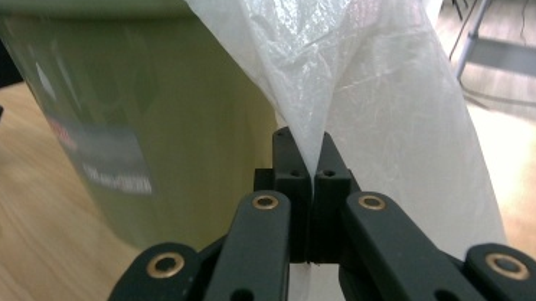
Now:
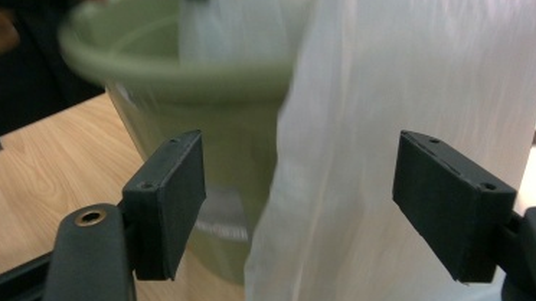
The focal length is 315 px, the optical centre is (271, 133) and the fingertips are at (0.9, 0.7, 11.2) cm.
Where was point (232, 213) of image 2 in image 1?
[133, 161]
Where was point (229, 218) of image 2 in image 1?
[131, 167]
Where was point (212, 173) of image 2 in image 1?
[102, 110]
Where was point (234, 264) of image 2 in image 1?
[144, 229]
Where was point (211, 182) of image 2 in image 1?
[101, 121]
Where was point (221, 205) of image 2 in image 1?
[120, 151]
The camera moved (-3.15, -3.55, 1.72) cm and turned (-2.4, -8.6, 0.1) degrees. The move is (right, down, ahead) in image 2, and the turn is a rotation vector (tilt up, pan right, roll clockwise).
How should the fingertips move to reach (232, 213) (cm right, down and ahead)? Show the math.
Same point in image 1: (133, 161)
Lens distortion: small
With the camera's turn undone = (133, 161) rotated by (2.4, 8.6, -0.1) degrees = (187, 147)
Shift in y = 147 − 213 = -66 px
Pixels from centre = 147 − 133 = 14 px
Depth = (focal length × move down − pixels from centre × move ahead) / shift = (315 × (-3.55) − 14 × 1.72) / (-66) = (-1118.25 − 24.08) / (-66) = -1142.33 / (-66) = 17.3 cm
Right of the camera = (x − centre x) × depth / focal length = (232 − 271) × 17.3 / 315 = -2.1 cm
Down from the camera = (y − centre y) × depth / focal length = (213 − 133) × 17.3 / 315 = 4.4 cm
From the fingertips = (right, down, depth) − fingertips = (-2.1, 4.4, 17.3) − (0.9, 0.7, 11.2) = (-3.0, 3.7, 6.1) cm
Between the fingers? no
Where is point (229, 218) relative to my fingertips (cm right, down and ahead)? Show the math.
Same point in image 1: (131, 167)
Lens distortion: small
With the camera's turn undone = (131, 167) rotated by (2.4, 8.6, -0.1) degrees = (185, 152)
Shift in y = 152 − 218 = -66 px
Pixels from centre = 152 − 133 = 19 px
Depth = (focal length × move down − pixels from centre × move ahead) / shift = (315 × (-3.55) − 19 × 1.72) / (-66) = (-1118.25 − 32.68) / (-66) = -1150.93 / (-66) = 17.4 cm
Right of the camera = (x − centre x) × depth / focal length = (229 − 271) × 17.4 / 315 = -2.3 cm
Down from the camera = (y − centre y) × depth / focal length = (218 − 133) × 17.4 / 315 = 4.7 cm
From the fingertips = (right, down, depth) − fingertips = (-2.3, 4.7, 17.4) − (0.9, 0.7, 11.2) = (-3.2, 4.0, 6.2) cm
Between the fingers? no
